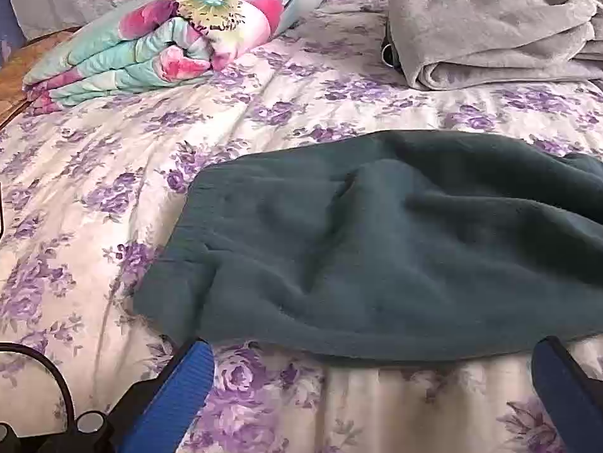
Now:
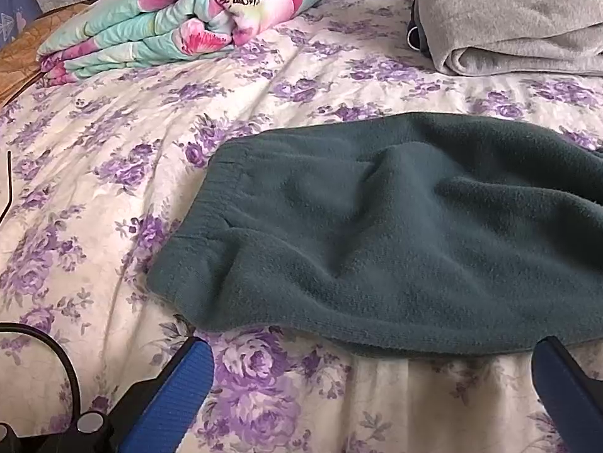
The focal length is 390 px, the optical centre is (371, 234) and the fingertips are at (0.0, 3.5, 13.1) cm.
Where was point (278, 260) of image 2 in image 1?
[254, 280]
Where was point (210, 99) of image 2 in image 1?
[190, 126]
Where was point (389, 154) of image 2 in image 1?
[361, 173]
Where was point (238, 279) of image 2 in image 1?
[218, 299]
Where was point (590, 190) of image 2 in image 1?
[556, 196]
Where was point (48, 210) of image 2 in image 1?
[39, 239]
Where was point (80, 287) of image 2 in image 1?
[71, 311]
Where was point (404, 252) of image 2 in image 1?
[373, 267]
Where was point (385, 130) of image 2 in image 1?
[357, 149]
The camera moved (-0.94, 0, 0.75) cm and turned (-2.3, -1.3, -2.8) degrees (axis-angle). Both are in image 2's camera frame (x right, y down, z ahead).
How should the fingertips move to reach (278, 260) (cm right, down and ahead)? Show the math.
Same point in image 1: (254, 280)
Lens distortion: too large to triangulate
Estimated depth ≈ 14.4 cm
Right of the camera = (x - centre x) * depth / focal length = (278 - 371) * 14.4 / 390 = -3.4 cm
Down from the camera = (y - centre y) * depth / focal length = (260 - 234) * 14.4 / 390 = 1.0 cm
Offset = (right, down, depth) - fingertips = (-3.4, 1.0, 14.4) - (0.0, 3.5, 13.1) = (-3.4, -2.5, 1.3) cm
Would closing now pinch that exact spot? no
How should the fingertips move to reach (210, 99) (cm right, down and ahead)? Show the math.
Same point in image 1: (190, 126)
Lens distortion: too large to triangulate
Estimated depth ≈ 27.6 cm
Right of the camera ≈ -12.7 cm
Down from the camera ≈ -10.6 cm
Offset = (right, down, depth) - fingertips = (-12.7, -10.6, 27.6) - (0.0, 3.5, 13.1) = (-12.7, -14.1, 14.5) cm
Would closing now pinch that exact spot? no
